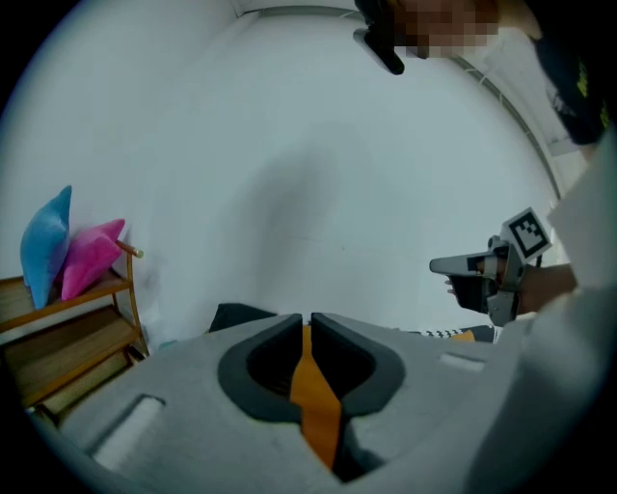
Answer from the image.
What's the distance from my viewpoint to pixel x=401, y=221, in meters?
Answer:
0.459
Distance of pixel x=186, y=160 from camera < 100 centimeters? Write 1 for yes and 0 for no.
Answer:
1
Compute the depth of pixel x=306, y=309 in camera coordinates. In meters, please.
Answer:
0.489
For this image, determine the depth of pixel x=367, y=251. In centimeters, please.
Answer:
46.9
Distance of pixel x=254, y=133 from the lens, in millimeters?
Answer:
442
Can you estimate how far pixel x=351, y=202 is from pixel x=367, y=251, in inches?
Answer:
6.8
